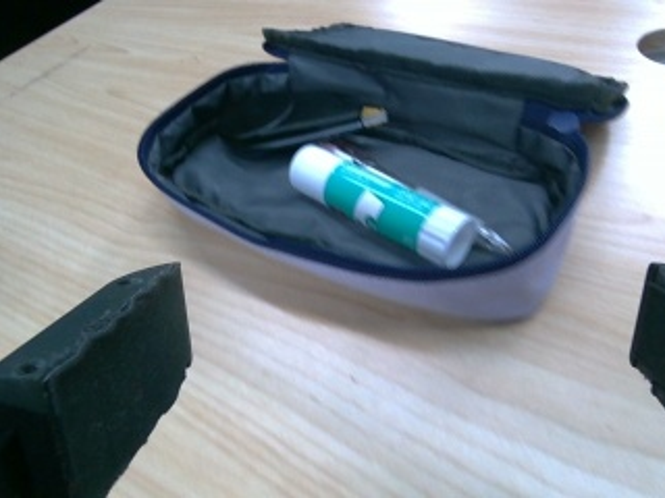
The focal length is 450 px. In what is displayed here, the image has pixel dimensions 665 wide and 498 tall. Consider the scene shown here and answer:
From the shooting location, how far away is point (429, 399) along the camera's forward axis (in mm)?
174

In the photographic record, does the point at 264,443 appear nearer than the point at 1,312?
Yes

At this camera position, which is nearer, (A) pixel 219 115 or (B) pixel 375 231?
(B) pixel 375 231

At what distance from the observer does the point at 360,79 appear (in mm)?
257

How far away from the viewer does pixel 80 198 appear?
29.7 cm

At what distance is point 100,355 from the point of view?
67mm

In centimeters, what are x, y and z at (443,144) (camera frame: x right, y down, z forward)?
(6.2, -5.8, 24.6)

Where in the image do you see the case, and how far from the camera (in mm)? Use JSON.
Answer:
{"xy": [451, 297], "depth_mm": 173}

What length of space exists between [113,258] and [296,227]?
0.351 feet

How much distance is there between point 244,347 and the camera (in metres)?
0.206

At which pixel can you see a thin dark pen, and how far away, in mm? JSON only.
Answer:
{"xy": [316, 125], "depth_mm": 269}

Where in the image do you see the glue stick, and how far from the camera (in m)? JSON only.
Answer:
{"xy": [383, 206], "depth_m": 0.203}

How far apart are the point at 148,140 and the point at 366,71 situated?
4.84 inches

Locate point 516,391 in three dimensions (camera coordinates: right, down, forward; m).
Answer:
(0.071, 0.055, 0.168)

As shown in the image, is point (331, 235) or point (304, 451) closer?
point (304, 451)

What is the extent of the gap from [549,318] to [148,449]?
172mm

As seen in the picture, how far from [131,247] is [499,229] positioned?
0.197 metres

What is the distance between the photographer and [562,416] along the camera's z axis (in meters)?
0.159

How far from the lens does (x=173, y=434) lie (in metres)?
0.187

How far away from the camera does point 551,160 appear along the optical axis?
0.692 ft
